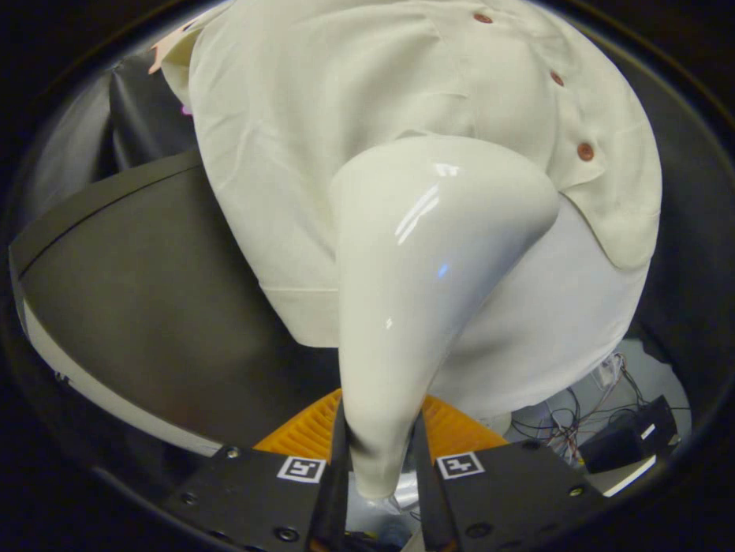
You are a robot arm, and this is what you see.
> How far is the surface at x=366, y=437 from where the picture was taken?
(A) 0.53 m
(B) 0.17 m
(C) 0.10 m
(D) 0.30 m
(C)
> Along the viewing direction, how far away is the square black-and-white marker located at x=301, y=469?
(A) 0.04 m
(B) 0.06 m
(B)
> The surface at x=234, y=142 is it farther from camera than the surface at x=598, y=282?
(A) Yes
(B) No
(B)
